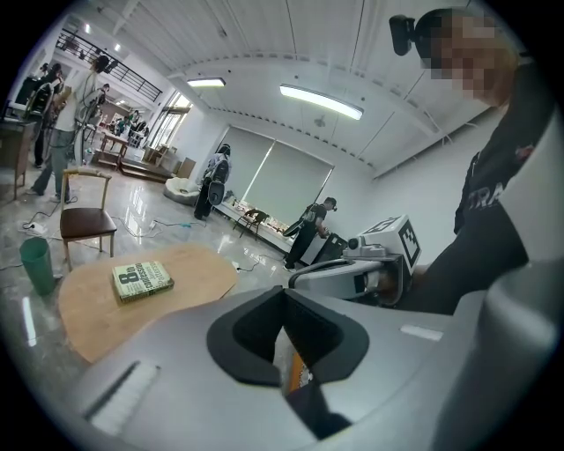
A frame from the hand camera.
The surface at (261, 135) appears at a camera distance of 134 in.
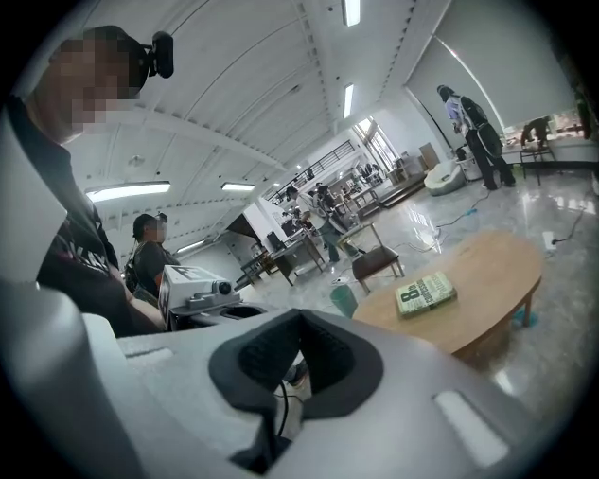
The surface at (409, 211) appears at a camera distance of 101 in.
